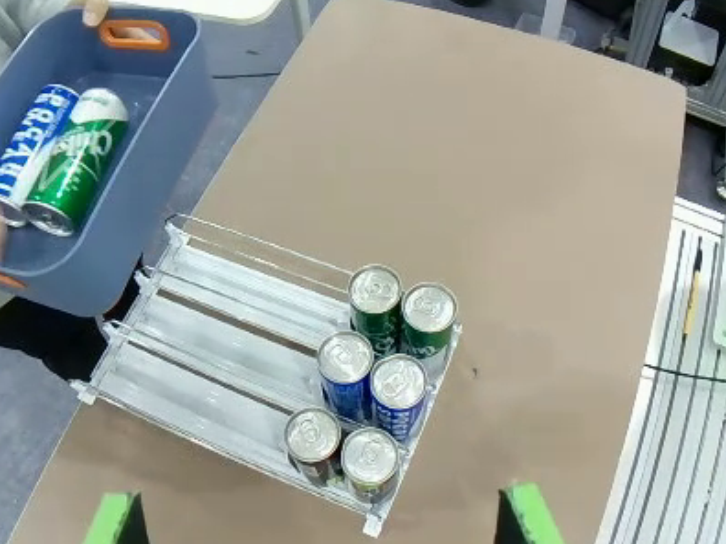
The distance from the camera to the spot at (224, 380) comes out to 722 millimetres.
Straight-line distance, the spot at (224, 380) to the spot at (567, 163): 529 millimetres.
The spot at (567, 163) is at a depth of 863 millimetres.
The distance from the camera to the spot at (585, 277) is 779 millimetres.
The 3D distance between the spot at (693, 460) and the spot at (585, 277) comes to 302 millimetres.
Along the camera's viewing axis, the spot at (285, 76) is 955 millimetres out.
